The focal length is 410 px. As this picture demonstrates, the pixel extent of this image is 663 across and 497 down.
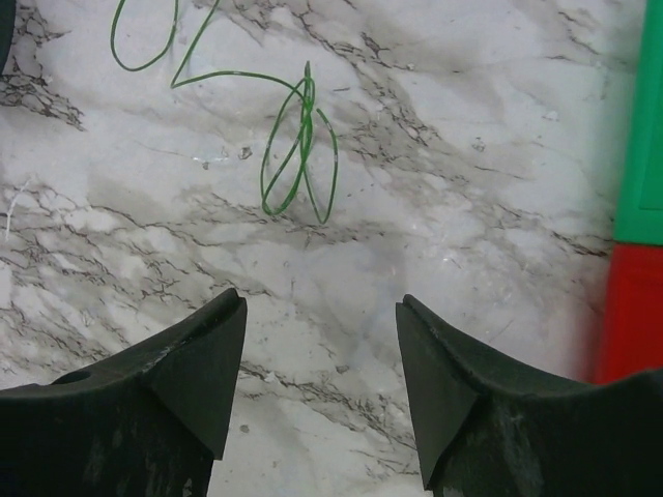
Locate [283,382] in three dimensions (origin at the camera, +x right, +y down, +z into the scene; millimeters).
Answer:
(-31, 79, 244)

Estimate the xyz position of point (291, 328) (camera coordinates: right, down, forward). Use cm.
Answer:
(-2.6, 4.6, 24.1)

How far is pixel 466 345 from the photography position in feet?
0.312

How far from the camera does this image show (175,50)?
235mm

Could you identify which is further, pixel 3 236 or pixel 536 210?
pixel 3 236

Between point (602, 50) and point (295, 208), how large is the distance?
0.184 metres

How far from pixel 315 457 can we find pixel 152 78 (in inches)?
9.74

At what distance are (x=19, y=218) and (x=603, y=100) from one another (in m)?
0.350

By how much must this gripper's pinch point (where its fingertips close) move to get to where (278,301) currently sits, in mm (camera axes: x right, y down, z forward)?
(-28, 10, 91)

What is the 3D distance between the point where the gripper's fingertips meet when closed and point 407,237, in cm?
9.7

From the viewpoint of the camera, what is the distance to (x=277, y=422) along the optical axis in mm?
247

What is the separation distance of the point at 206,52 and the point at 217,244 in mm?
112

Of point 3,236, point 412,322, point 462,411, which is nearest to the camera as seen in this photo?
point 462,411

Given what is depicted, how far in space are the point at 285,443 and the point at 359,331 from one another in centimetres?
8.4

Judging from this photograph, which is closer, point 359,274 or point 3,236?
point 359,274

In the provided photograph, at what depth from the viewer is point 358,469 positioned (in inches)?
9.58

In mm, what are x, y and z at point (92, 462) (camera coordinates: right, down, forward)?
(-37, 33, 62)

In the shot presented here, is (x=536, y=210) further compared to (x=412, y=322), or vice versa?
(x=536, y=210)

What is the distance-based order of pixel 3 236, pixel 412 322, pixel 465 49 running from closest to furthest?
pixel 412 322, pixel 465 49, pixel 3 236

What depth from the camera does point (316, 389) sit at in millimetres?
242

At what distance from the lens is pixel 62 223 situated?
0.825ft

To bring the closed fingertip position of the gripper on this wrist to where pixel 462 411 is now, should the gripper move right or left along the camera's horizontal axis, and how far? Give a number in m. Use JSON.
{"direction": "right", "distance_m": 0.030}

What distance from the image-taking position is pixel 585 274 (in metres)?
0.221

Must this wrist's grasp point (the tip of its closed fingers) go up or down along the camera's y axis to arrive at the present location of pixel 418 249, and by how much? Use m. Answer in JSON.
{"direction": "up", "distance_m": 0.021}

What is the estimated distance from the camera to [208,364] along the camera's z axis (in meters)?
0.113

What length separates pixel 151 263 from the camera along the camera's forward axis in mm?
247
